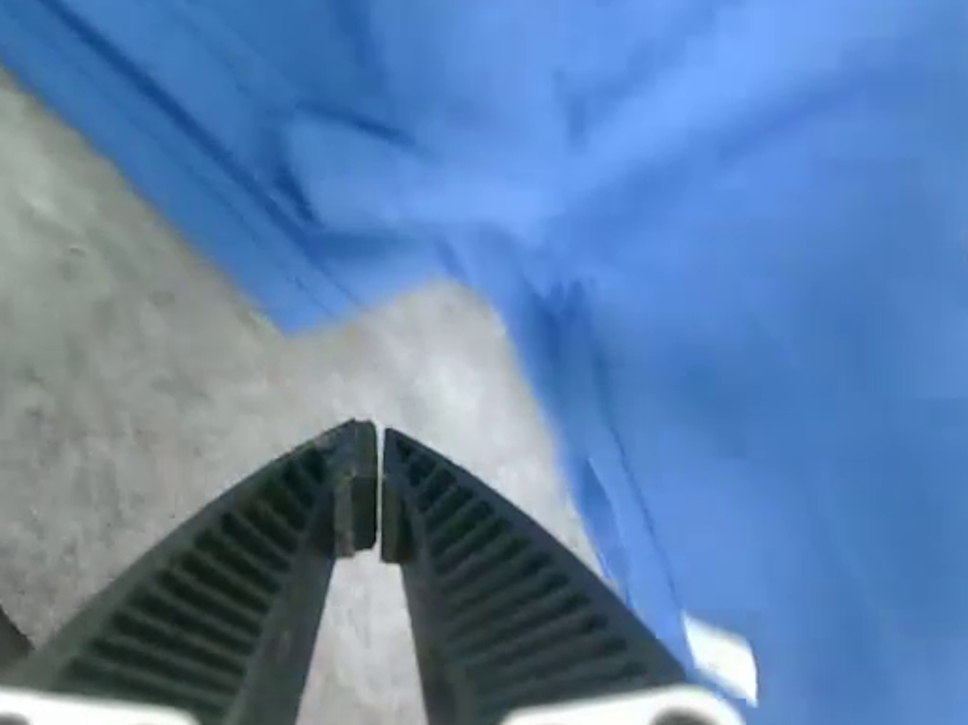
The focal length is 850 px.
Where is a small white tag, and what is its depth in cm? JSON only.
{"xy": [722, 654], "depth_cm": 23.9}
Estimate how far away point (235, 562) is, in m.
0.098
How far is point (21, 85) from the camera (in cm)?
17.8
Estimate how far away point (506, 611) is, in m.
0.092
